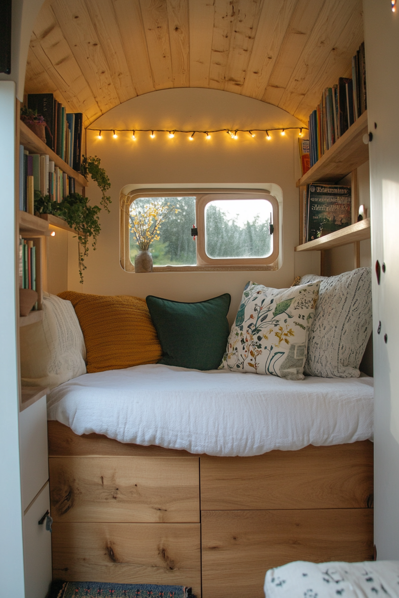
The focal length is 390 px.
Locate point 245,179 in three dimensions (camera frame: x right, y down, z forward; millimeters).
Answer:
(275, -719, 2330)

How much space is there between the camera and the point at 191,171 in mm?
2326

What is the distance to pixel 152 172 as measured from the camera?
2.32 m

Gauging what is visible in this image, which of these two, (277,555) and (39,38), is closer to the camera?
(277,555)

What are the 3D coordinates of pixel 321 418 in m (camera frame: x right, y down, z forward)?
(0.41, 0.40, 1.30)

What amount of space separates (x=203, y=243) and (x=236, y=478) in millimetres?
1494

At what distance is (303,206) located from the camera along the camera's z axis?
223cm

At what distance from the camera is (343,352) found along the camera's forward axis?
1.57 meters

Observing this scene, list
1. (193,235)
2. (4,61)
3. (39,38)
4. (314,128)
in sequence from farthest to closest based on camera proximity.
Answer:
1. (193,235)
2. (314,128)
3. (39,38)
4. (4,61)

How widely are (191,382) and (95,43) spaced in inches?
62.2

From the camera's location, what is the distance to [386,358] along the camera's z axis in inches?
46.4

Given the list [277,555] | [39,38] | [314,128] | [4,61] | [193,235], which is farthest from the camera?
[193,235]

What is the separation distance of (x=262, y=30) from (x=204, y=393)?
161cm

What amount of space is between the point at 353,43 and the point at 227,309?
1.36 meters

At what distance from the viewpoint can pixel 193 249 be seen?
247 cm

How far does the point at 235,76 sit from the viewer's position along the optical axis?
215 cm

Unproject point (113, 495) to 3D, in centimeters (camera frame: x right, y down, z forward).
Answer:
(-30, 68, 134)

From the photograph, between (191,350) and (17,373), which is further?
(191,350)

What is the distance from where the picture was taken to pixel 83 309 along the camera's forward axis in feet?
6.07

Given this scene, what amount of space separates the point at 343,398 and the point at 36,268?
115 centimetres

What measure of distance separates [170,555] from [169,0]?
2.13 meters

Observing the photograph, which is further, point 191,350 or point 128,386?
point 191,350

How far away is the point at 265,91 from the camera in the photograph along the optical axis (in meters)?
2.22
